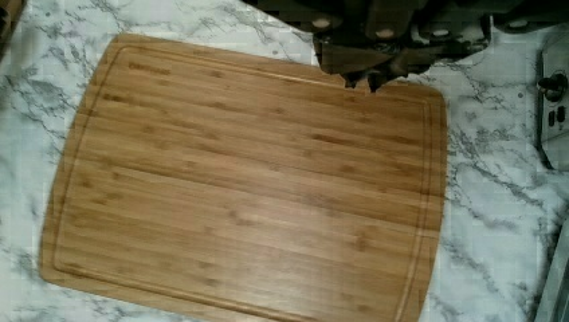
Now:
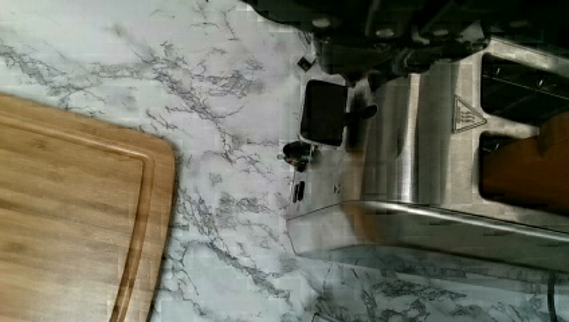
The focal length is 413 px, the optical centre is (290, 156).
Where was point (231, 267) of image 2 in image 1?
[493, 182]
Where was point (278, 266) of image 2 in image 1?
[530, 181]
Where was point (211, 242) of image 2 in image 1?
[474, 164]
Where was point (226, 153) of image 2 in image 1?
[476, 96]
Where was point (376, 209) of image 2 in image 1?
out of view
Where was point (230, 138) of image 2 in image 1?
[477, 84]
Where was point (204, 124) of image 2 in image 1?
[455, 74]
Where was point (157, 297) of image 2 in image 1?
[443, 204]
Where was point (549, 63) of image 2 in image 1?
out of view
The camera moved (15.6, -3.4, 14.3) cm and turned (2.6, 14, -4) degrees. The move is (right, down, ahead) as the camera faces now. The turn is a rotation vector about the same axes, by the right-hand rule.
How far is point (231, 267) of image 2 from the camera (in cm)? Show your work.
In image 1: (493, 182)
Lens distortion: small
With the camera's turn undone = (493, 182) rotated by (-2.6, -14, 4) degrees = (377, 208)
Shift in x = 377 - 231 = 146 px
Pixels from centre = 377 - 290 = 87 px
Depth = (focal length * move right - pixels from centre * move ahead) / shift = (413 * 15.6 - 87 * 14.3) / 146 = (6442.8 - 1244.1) / 146 = 5198.7 / 146 = 35.6 cm
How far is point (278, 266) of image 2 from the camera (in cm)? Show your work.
In image 1: (530, 181)
Lens distortion: small
With the camera's turn undone = (530, 181) rotated by (-2.6, -14, 4) degrees = (408, 208)
Shift in x = 408 - 278 = 130 px
Pixels from centre = 408 - 290 = 118 px
Depth = (focal length * move right - pixels from centre * move ahead) / shift = (413 * 15.6 - 118 * 14.3) / 130 = (6442.8 - 1687.4) / 130 = 4755.4 / 130 = 36.6 cm
